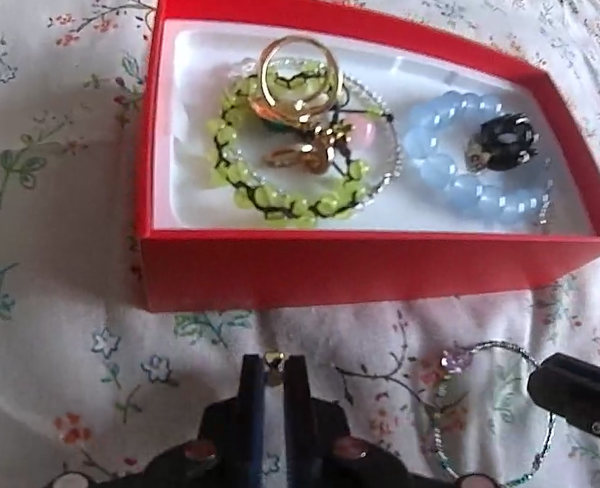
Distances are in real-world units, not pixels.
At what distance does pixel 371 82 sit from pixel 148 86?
3.36 inches

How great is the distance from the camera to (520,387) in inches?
6.17

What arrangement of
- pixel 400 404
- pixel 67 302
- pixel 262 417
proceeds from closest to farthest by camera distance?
pixel 262 417, pixel 67 302, pixel 400 404

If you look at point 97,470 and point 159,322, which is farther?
point 159,322

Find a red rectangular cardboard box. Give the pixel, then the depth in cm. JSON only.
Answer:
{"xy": [356, 272], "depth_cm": 11.7}

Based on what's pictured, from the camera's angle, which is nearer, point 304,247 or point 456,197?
point 304,247

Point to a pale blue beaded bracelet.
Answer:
[479,184]

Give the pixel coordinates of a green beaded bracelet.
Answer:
(289, 208)

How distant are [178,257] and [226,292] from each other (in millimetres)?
30

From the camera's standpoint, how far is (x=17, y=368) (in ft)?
0.33

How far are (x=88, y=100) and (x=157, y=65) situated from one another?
59mm

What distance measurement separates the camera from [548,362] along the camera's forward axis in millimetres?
143

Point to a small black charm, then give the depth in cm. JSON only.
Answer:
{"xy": [502, 140], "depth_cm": 15.1}

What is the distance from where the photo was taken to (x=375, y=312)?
0.15m

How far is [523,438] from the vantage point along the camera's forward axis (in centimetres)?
14.8

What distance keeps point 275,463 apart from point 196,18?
0.497 ft

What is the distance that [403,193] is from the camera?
0.13 m

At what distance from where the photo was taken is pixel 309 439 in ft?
0.27

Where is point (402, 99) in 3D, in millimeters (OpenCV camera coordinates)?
(39, -55, 147)

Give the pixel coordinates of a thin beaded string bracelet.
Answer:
[492,415]

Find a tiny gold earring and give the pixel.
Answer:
(274, 358)

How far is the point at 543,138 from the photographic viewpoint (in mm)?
166

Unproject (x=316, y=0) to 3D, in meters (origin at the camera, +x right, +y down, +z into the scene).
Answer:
(0.007, -0.086, 0.129)
